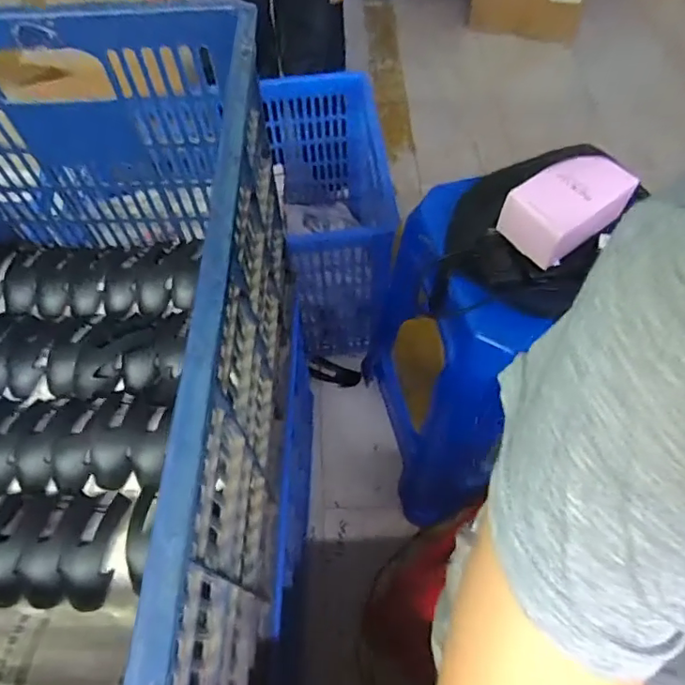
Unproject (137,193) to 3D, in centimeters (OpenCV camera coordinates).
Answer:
(-27.4, -19.8, 71.2)

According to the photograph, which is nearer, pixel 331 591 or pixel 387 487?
pixel 331 591

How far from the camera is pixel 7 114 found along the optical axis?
1.978 feet

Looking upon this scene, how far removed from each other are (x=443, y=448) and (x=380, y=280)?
358 millimetres

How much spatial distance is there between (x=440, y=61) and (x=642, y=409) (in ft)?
6.905

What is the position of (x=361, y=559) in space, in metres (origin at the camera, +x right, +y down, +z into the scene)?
(0.036, 0.419, 1.013)

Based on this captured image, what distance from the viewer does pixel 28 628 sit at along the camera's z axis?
524 mm

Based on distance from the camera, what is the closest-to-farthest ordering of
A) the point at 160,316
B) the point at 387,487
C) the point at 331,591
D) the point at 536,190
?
the point at 536,190, the point at 160,316, the point at 331,591, the point at 387,487

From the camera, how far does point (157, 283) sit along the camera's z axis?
2.367ft

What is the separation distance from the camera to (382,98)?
1844mm

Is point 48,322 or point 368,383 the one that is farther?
point 368,383

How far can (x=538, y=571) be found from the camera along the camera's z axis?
0.177 metres

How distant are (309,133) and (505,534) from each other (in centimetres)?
122.9

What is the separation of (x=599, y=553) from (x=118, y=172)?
0.692 metres

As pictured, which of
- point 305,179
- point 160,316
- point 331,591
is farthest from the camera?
point 305,179

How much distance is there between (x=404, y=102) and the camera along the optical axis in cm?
182.6

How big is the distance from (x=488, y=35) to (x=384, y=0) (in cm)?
42.5

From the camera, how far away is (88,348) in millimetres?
625

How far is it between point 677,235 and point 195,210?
667mm

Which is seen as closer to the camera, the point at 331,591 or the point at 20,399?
the point at 20,399

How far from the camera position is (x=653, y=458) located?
144 mm

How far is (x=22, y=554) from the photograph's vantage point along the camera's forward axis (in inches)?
21.51

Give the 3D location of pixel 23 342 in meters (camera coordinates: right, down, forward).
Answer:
(-0.415, 0.000, 0.682)
